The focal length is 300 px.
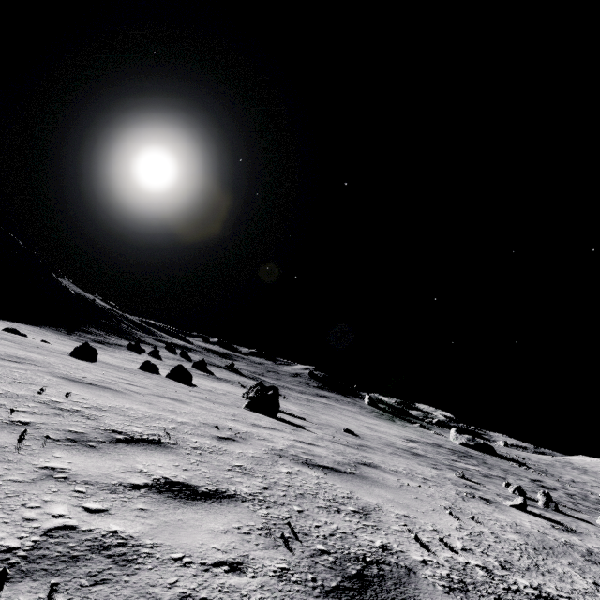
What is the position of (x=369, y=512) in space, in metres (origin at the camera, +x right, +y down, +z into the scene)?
(0.60, 1.82, 2.57)

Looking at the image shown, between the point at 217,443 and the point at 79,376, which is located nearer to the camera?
the point at 217,443

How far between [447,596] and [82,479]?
6.73 ft

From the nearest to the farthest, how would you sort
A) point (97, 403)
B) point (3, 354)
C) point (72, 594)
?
point (72, 594)
point (97, 403)
point (3, 354)

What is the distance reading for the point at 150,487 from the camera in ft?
5.99

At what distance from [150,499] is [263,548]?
2.26ft

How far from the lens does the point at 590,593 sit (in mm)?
2162

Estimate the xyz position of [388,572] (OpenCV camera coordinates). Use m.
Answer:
(0.48, 1.48, 1.63)

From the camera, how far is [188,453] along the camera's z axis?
275 centimetres

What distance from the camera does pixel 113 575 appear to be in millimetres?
1048

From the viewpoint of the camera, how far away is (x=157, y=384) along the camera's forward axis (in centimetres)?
903

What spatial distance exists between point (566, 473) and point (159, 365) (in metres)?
65.3

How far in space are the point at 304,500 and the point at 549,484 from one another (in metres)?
32.6

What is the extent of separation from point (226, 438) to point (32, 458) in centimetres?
239

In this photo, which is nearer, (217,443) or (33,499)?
(33,499)

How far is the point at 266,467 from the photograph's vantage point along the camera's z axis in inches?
120

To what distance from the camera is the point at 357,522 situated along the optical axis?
2.24 m

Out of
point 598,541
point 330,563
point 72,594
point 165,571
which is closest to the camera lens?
point 72,594

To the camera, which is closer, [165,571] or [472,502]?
[165,571]

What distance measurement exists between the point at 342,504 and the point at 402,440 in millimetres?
23219

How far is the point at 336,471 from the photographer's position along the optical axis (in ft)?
12.6

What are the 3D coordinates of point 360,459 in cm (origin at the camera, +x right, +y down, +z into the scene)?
(113, 298, 559)

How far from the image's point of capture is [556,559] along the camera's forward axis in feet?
9.11
